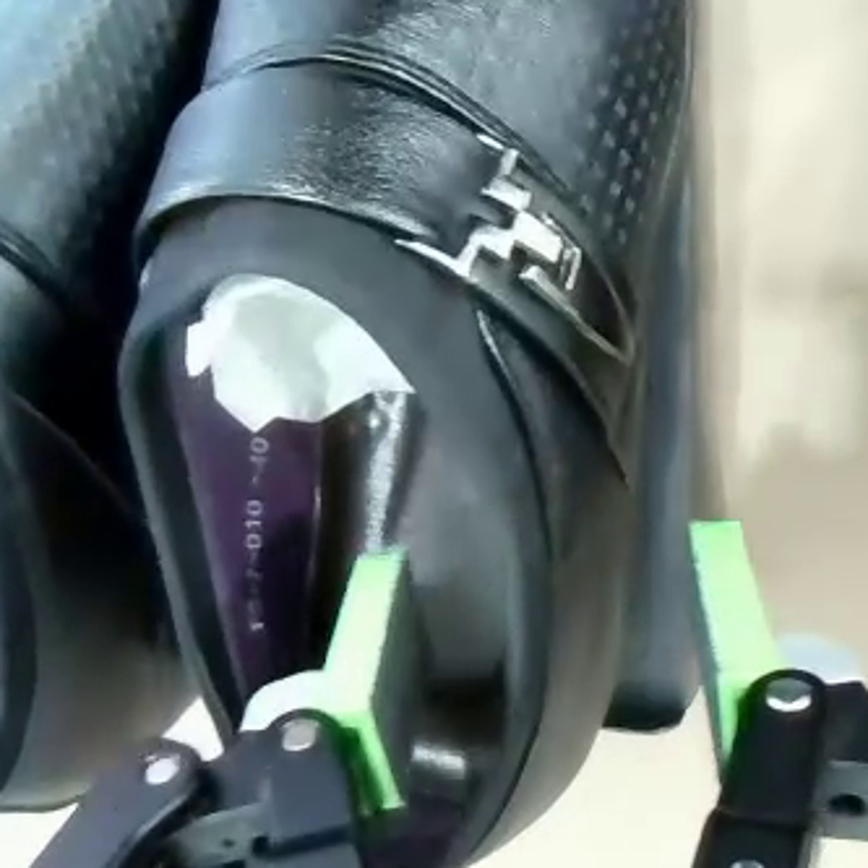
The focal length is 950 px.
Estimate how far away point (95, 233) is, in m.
0.18
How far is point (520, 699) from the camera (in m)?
0.14
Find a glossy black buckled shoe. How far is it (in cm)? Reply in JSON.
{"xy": [415, 191], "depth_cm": 12.6}
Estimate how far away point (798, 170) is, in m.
0.28
